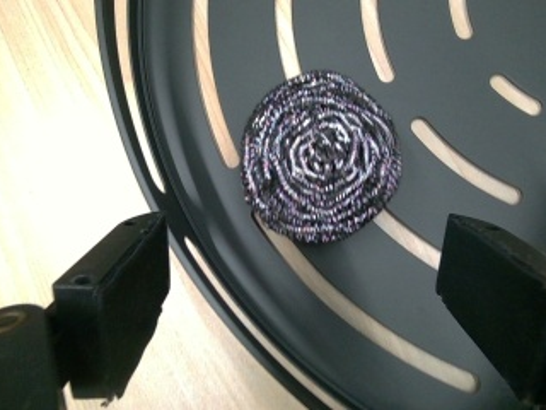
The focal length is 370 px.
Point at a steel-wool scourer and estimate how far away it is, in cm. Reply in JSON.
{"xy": [321, 156], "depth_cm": 13.1}
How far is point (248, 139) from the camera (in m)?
0.14
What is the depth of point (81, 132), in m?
0.18
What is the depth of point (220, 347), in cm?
16.3
